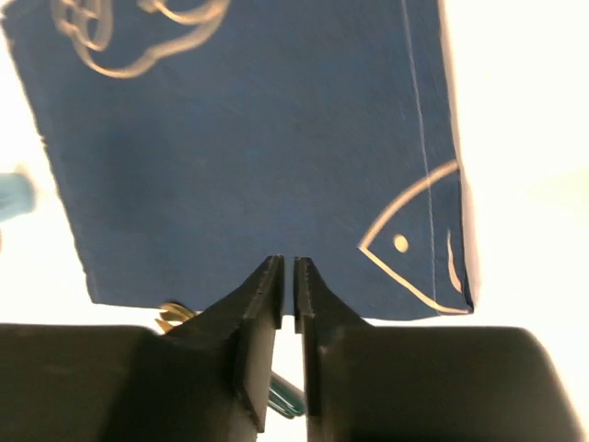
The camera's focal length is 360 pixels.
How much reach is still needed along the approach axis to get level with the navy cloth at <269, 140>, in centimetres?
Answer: ~14.7 cm
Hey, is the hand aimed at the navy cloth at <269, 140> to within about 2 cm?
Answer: no
